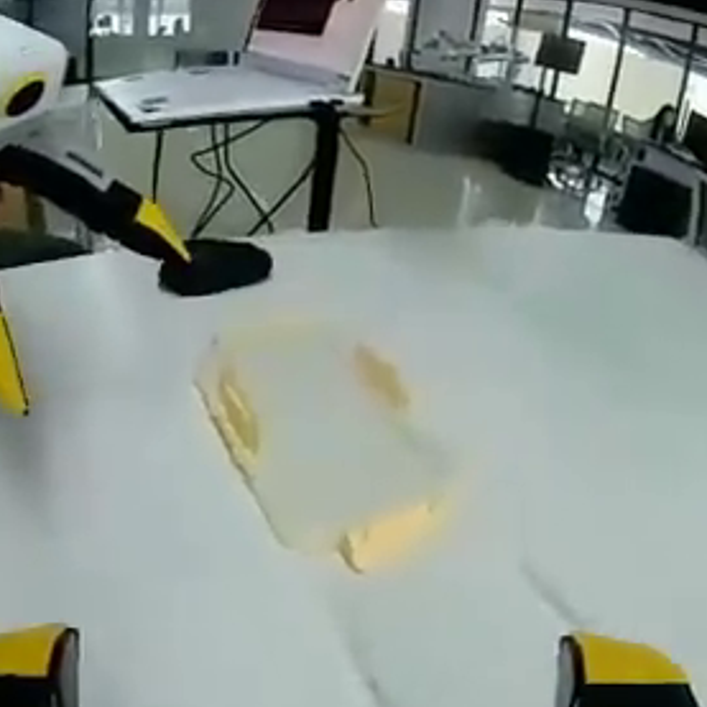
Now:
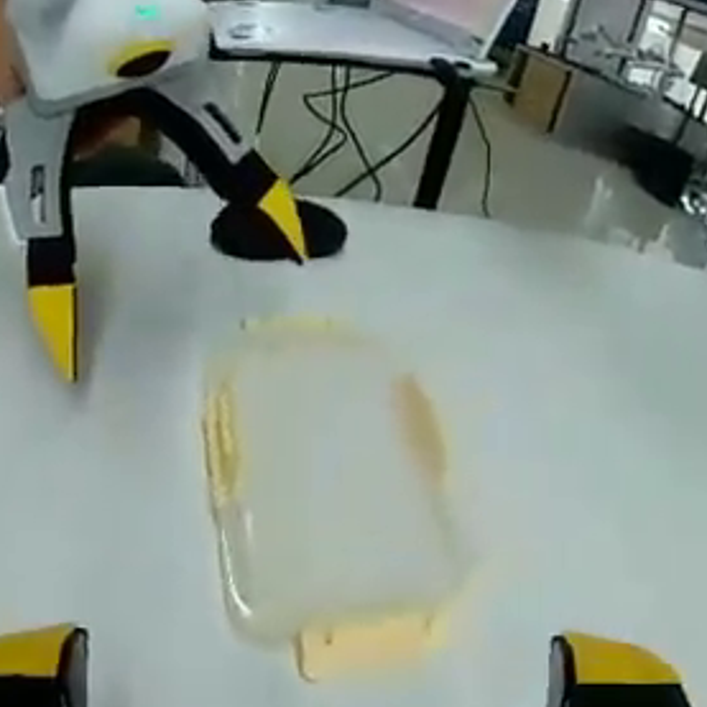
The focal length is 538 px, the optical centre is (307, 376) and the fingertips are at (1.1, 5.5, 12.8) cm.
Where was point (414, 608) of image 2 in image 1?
[417, 502]
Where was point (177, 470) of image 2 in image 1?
[204, 454]
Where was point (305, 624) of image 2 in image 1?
[343, 530]
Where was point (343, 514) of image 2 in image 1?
[341, 452]
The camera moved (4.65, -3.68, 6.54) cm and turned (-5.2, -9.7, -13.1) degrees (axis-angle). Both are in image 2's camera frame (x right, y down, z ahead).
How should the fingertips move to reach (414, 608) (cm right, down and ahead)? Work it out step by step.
Same point in image 1: (417, 502)
Lens distortion: too large to triangulate
Depth by eye ≈ 20.9 cm
Right of the camera ≈ 4.5 cm
Down from the camera ≈ 9.8 cm
From the fingertips = (right, down, depth) - fingertips = (4.5, 9.8, 20.9) - (1.1, 5.5, 12.8) = (3.4, 4.3, 8.1) cm
Between the fingers? no
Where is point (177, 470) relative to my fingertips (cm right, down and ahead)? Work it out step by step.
Same point in image 1: (204, 454)
Lens distortion: small
With the camera's turn undone = (204, 454) rotated by (5.2, 9.7, 13.1) degrees = (287, 390)
Disparity in x = 287 - 177 = 110 px
Pixels from centre = 287 - 307 = -20 px
Depth = (focal length · move right - pixels from centre · move ahead) / disparity = (538 · 4.65 - (-20) · 6.54) / 110 = (2501.7 - (-130.8)) / 110 = 2632.5 / 110 = 23.9 cm
Right of the camera ≈ -6.0 cm
Down from the camera ≈ 4.3 cm
From the fingertips = (right, down, depth) - fingertips = (-6.0, 4.3, 23.9) - (1.1, 5.5, 12.8) = (-7.1, -1.2, 11.1) cm
Between the fingers? no
